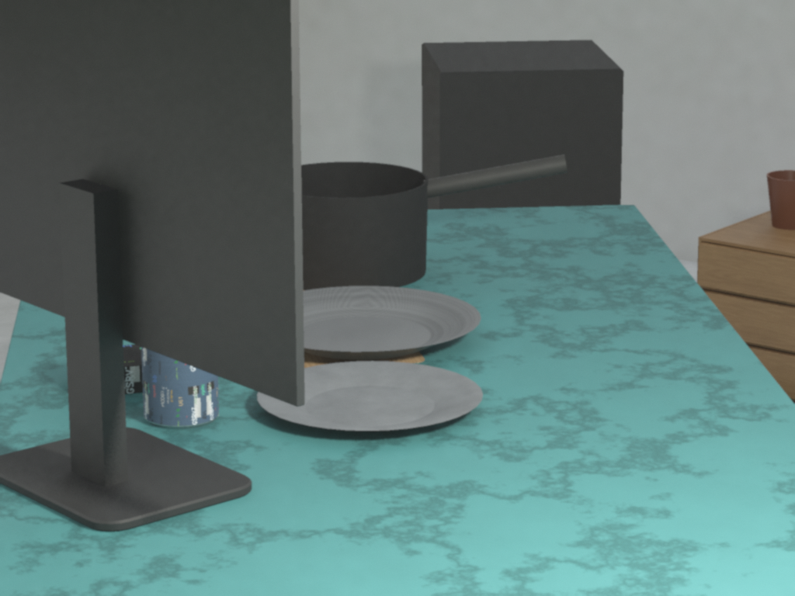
How much extra depth does the spot at (786,230) have over the plate at (378,396)? Answer: 1.94 m
Find the distance between the pot at (382,223) and the camera. Answer: 2.76 m
Farther one, the spot at (705,220) or the spot at (692,299)? Answer: the spot at (705,220)
From the camera's point of view, is the spot at (253,240) more than 1 m away? (yes/no) Answer: yes
What is the depth value of the spot at (253,156)? Answer: 1.90 m
Hey, which is nearer the camera, the spot at (462,115) or the spot at (398,167)? Answer: the spot at (398,167)
